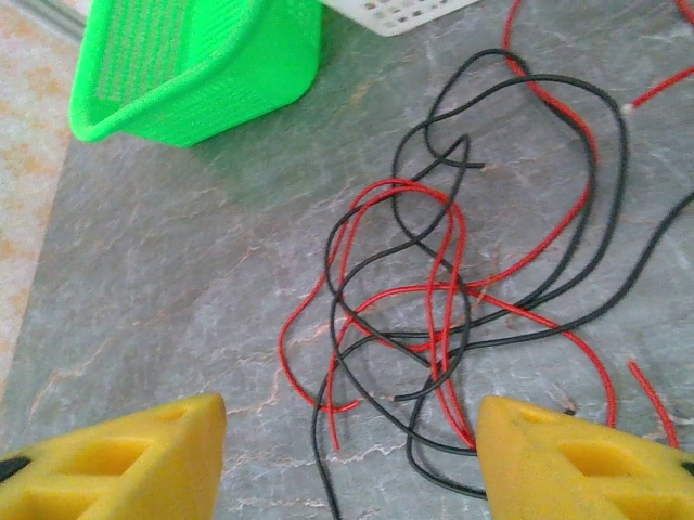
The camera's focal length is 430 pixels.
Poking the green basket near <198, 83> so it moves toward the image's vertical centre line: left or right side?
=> left
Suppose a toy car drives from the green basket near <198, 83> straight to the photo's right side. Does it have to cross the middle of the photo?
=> yes
